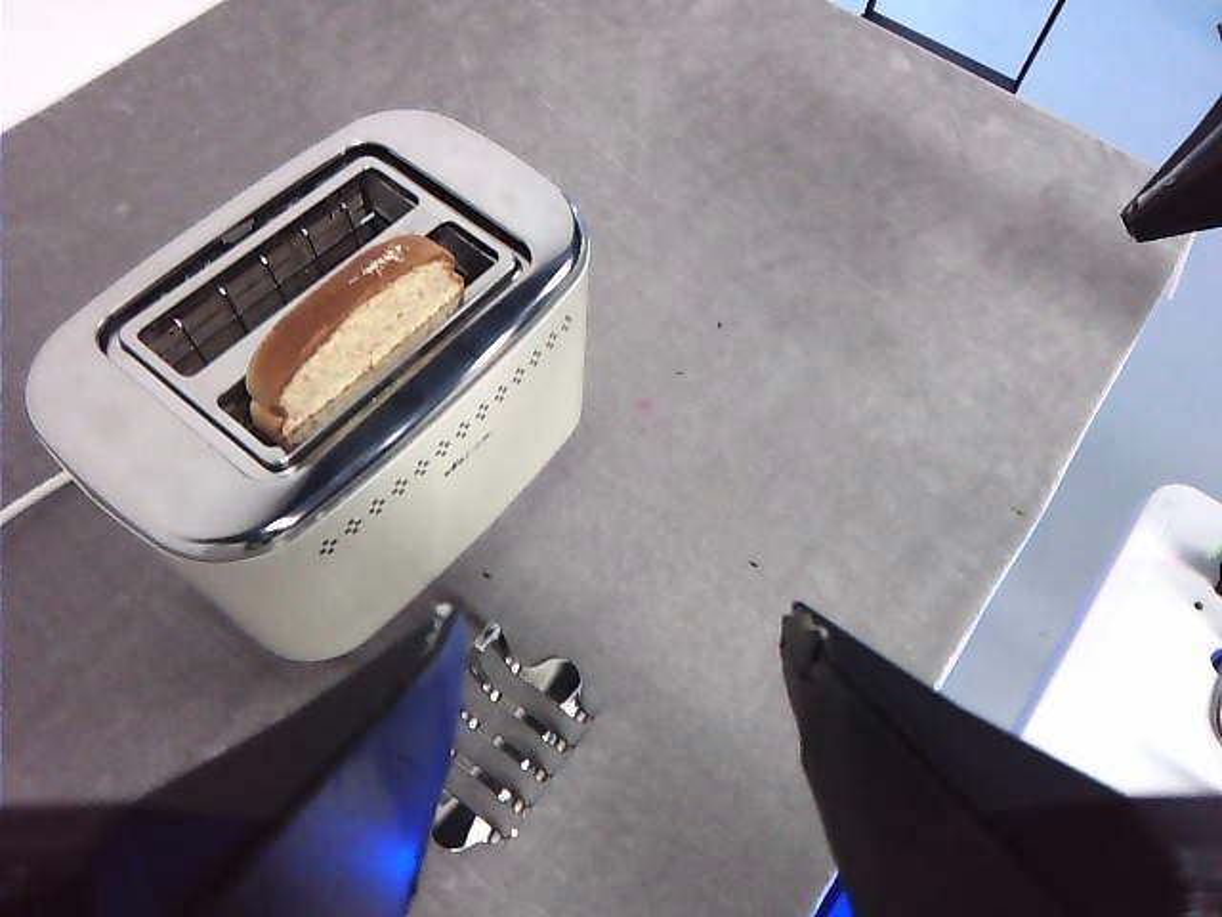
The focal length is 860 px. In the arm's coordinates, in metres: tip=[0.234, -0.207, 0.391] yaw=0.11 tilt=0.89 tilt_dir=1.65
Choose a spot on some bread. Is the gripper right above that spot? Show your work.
Bread: pixel (392, 295)
Where the gripper would land: (605, 893)
Error right in the image ≈ -0.091 m
Error up in the image ≈ 0.200 m
Image right, in the arm's axes = (cos(yaw), sin(yaw)) = (cos(0.11), sin(0.11)) = (0.994, 0.110)
Image up, in the arm's axes = (-sin(yaw), cos(yaw)) = (-0.110, 0.994)
Move = error right × image right + error up × image up = -0.091 × (0.994, 0.110) + 0.200 × (-0.110, 0.994) = (-0.112, 0.189) m
New position = tip + move = (0.234, -0.207) + (-0.112, 0.189) = (0.122, -0.018) m
Distance to move = √((-0.112)² + 0.189²) = 0.220 m
Lined up (within 0.02 m)? 0.220 ≥ 0.02, so no
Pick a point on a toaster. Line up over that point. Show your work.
Toaster: pixel (312, 539)
Where the gripper would land: (605, 893)
Error right in the image ≈ -0.126 m
Error up in the image ≈ 0.122 m
Image right, in the arm's axes = (cos(yaw), sin(yaw)) = (cos(0.11), sin(0.11)) = (0.994, 0.110)
Image up, in the arm's axes = (-sin(yaw), cos(yaw)) = (-0.110, 0.994)
Move = error right × image right + error up × image up = -0.126 × (0.994, 0.110) + 0.122 × (-0.110, 0.994) = (-0.139, 0.107) m
New position = tip + move = (0.234, -0.207) + (-0.139, 0.107) = (0.095, -0.100) m
Distance to move = √((-0.139)² + 0.107²) = 0.175 m
Already lined up (within 0.02 m)? 0.175 ≥ 0.02, so no
